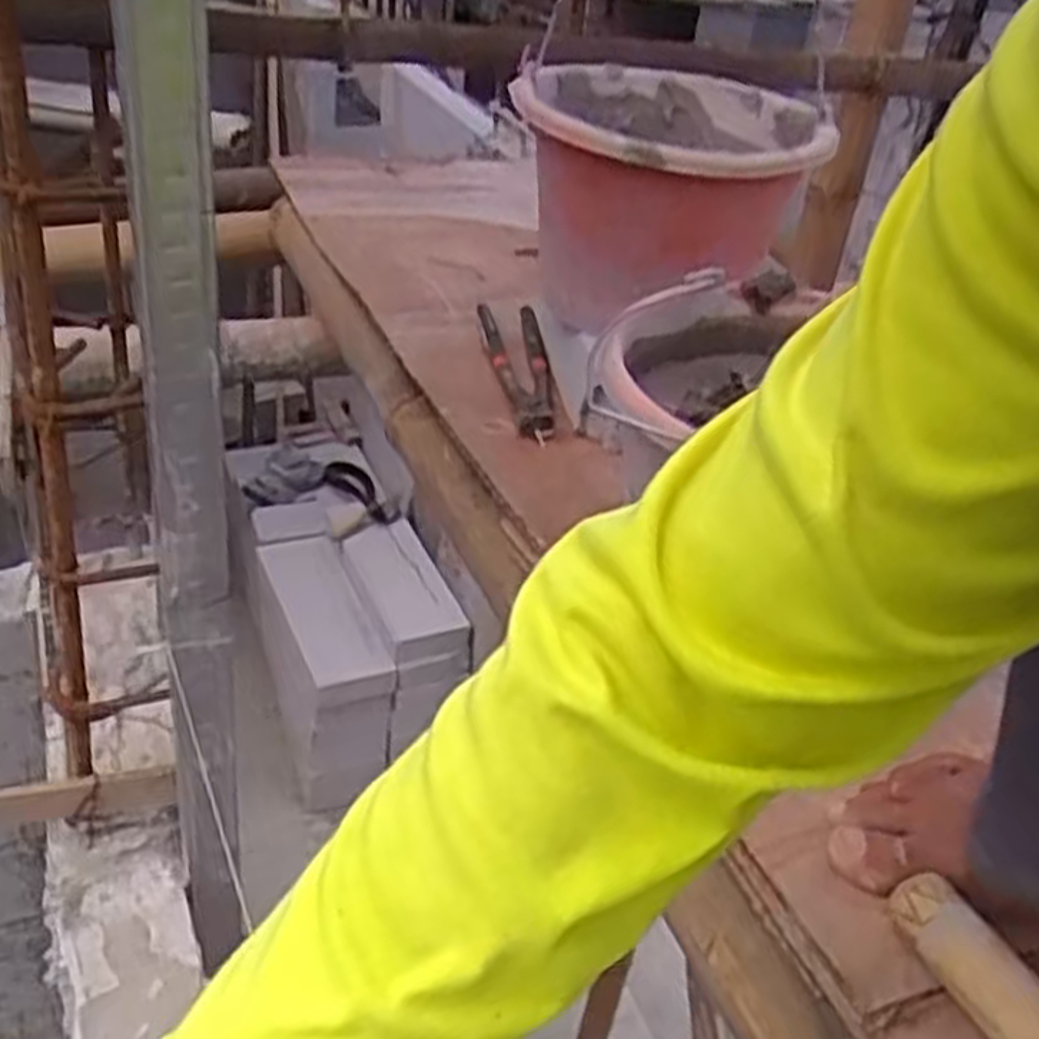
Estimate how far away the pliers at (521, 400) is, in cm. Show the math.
Edge pixels: (486, 304), (524, 437)
True size across the line of sight ≈ 11.6 cm
Apparent size = √((524 - 486)² + (437 - 304)²) = 138 px
Focal length ≈ 1090 px
Depth = focal length · true size / apparent size = 1090 · 11.6 / 138 = 91.6 cm
